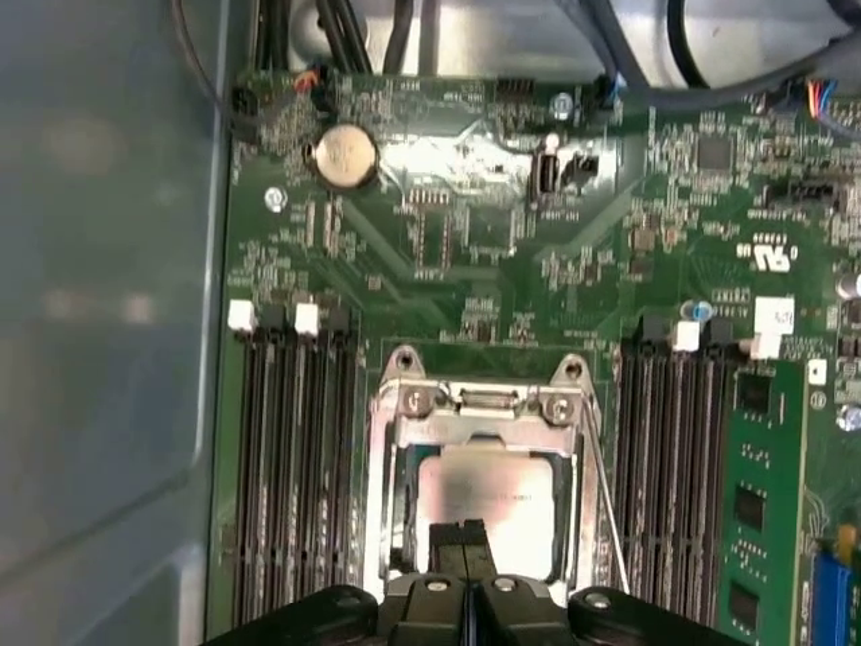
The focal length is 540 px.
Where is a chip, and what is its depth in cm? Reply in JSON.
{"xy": [713, 148], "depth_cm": 17.7}
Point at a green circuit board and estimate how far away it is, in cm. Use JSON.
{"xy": [498, 276], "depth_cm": 17.8}
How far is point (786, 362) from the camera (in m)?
0.149
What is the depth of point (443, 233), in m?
0.178
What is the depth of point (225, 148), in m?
0.177
